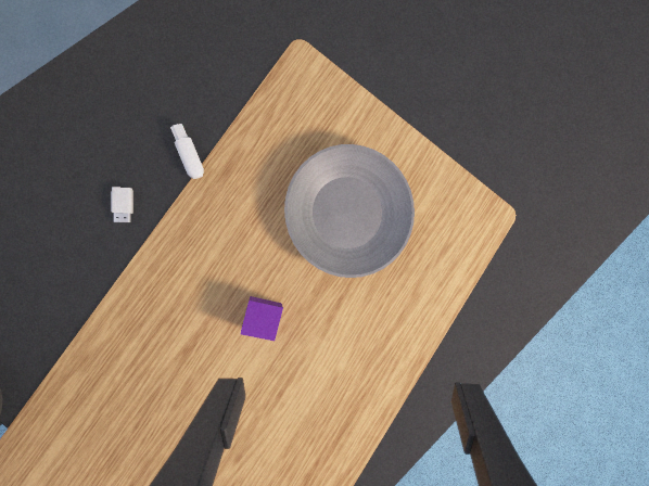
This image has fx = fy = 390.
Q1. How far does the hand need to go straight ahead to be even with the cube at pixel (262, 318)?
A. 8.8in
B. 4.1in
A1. A

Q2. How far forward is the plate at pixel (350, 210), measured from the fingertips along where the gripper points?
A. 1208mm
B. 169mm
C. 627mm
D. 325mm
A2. D

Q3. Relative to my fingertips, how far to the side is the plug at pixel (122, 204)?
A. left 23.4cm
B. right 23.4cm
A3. A

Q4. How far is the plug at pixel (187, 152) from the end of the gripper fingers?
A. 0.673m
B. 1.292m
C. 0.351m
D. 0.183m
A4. C

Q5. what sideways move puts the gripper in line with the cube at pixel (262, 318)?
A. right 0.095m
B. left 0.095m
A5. B

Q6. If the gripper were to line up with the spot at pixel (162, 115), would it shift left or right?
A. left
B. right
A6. A

